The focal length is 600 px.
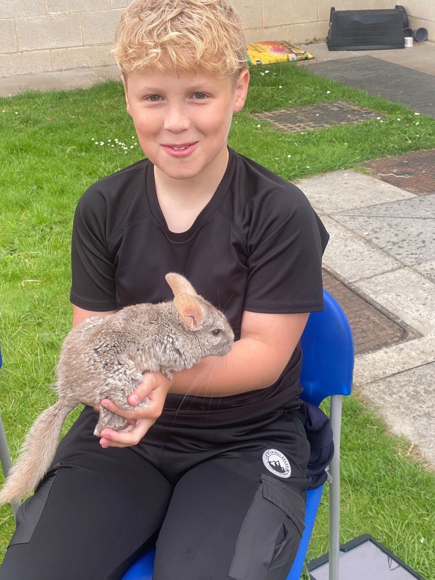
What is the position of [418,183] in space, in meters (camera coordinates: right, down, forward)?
(1.90, -1.00, 5.67)

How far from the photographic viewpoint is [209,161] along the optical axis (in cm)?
192

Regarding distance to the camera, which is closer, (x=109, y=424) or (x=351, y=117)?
(x=109, y=424)

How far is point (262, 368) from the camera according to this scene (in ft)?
6.13

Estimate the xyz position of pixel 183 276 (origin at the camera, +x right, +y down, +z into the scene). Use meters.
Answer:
(-0.11, -0.04, 1.92)

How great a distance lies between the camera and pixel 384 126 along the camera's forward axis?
6.90m

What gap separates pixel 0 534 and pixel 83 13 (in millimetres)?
9175

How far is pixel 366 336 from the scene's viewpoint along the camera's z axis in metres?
3.63

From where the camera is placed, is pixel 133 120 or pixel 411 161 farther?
pixel 411 161

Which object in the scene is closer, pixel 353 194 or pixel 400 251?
pixel 400 251

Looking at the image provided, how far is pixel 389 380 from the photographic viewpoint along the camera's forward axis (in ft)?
10.9

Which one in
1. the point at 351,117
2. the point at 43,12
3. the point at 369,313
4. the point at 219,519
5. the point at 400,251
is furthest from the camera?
the point at 43,12

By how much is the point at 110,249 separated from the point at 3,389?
1709mm

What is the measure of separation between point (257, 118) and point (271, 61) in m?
2.82

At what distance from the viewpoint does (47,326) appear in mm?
3850

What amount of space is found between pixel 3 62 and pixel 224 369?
31.0 ft

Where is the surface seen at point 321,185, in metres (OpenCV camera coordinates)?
(1.00, -1.01, 5.76)

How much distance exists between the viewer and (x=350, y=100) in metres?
8.03

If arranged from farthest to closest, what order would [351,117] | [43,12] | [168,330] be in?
[43,12], [351,117], [168,330]

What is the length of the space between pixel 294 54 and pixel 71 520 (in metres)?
9.87

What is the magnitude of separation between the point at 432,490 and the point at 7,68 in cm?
952

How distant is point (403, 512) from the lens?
2.54 m

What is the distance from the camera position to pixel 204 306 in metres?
1.93
